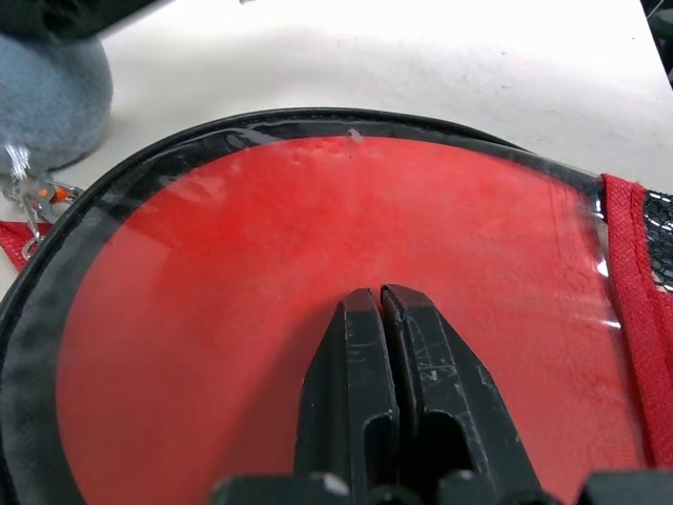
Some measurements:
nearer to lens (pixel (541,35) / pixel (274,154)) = Pixel (274,154).
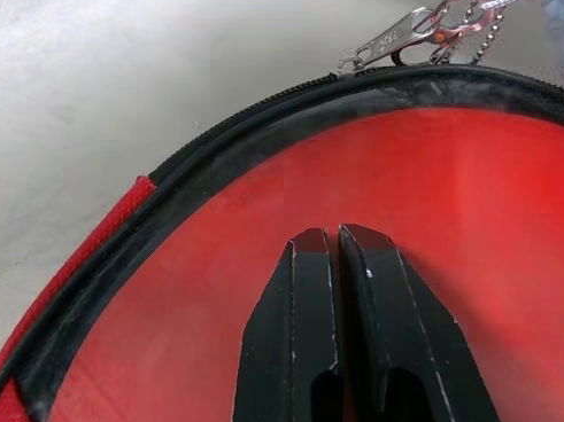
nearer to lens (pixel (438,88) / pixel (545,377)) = Pixel (545,377).
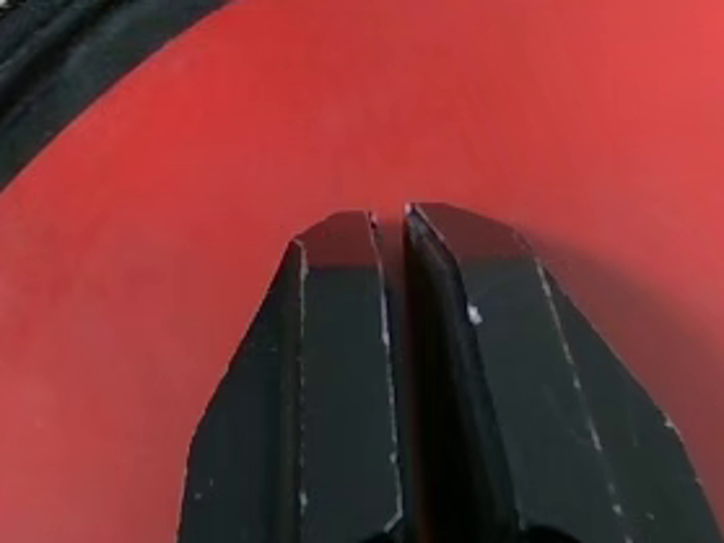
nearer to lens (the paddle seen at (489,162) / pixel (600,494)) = Pixel (600,494).
